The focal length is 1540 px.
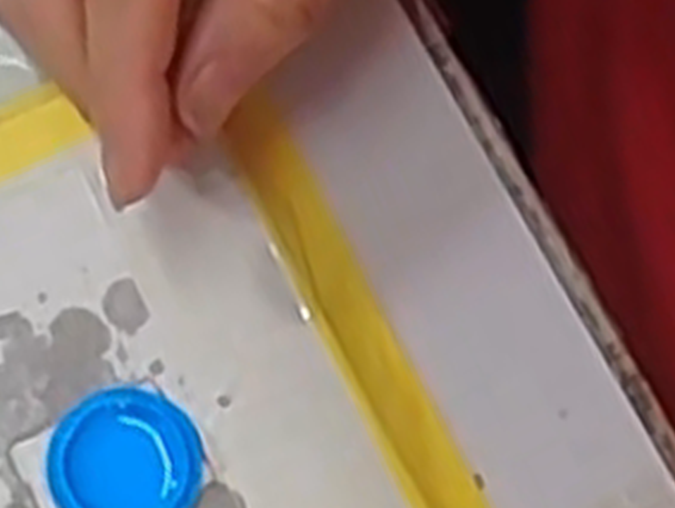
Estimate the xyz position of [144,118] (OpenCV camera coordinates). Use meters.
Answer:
(-0.035, -0.025, 0.276)

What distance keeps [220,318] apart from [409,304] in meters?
0.039

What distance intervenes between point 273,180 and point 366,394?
1.88 inches

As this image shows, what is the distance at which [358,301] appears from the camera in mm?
313

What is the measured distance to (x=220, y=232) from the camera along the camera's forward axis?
1.017 feet

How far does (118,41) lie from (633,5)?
8.26 inches

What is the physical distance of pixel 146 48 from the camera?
0.272 m

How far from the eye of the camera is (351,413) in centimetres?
30.5

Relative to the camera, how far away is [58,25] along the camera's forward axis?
280 mm

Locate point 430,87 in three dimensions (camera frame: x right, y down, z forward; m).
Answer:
(0.020, -0.035, 0.331)

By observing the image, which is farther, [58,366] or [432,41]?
[432,41]

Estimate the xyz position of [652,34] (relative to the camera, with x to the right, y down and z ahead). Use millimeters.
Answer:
(86, -60, 435)

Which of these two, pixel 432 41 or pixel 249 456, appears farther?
pixel 432 41

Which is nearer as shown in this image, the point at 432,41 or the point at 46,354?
the point at 46,354

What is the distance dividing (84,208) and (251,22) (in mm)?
58

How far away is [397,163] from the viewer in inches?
12.77

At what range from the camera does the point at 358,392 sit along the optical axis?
30.7 cm

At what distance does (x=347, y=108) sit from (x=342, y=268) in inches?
1.37

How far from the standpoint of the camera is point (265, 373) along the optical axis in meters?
0.306

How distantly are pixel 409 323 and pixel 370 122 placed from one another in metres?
0.044

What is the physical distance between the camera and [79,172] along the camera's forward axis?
0.312 meters
